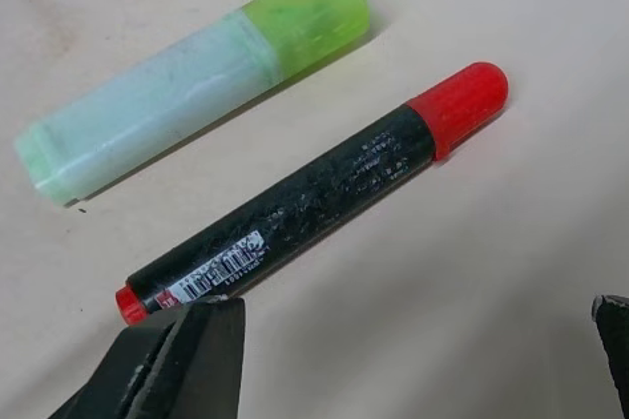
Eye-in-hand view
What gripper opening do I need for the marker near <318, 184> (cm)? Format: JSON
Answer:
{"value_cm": 1.7}
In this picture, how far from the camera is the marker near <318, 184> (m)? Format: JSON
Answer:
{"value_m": 0.127}
